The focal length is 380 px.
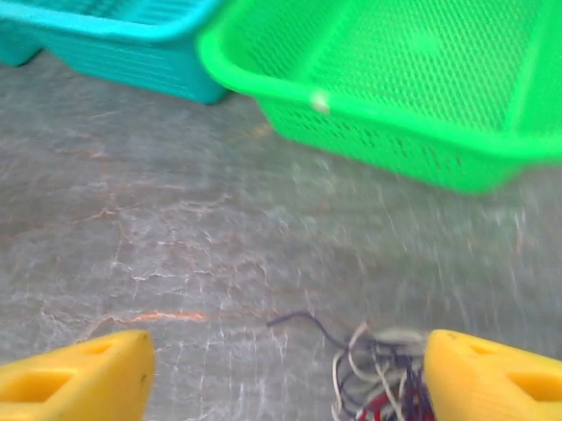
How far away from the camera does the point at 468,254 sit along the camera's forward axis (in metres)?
0.25

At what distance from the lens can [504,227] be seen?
258 millimetres

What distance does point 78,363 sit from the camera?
0.07 m

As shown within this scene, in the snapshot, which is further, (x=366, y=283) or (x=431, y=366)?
(x=366, y=283)

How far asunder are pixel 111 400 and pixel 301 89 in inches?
7.15

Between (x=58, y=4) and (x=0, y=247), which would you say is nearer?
(x=0, y=247)

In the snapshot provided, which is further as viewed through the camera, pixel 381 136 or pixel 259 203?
pixel 259 203

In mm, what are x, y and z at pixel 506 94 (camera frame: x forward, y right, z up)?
(306, 188, 96)

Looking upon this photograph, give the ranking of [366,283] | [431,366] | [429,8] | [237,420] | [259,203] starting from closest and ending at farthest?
1. [431,366]
2. [237,420]
3. [366,283]
4. [259,203]
5. [429,8]

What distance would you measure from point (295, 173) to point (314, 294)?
10.2cm

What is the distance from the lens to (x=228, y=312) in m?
0.26

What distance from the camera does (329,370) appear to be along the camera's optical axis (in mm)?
232

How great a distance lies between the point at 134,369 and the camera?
85 millimetres

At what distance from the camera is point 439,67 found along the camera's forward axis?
1.086 ft

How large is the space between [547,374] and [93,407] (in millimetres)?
84

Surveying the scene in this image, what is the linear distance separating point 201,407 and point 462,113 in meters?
0.29

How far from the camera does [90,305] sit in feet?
0.92

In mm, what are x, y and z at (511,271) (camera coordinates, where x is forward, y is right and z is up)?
(243, 151, -40)

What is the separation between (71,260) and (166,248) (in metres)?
0.08

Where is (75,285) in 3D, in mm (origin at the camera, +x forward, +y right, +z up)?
(289, -157, -58)

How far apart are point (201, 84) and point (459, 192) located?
225 mm

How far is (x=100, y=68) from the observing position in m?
0.37

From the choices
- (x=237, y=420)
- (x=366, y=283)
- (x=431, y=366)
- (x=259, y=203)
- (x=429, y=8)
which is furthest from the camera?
(x=429, y=8)
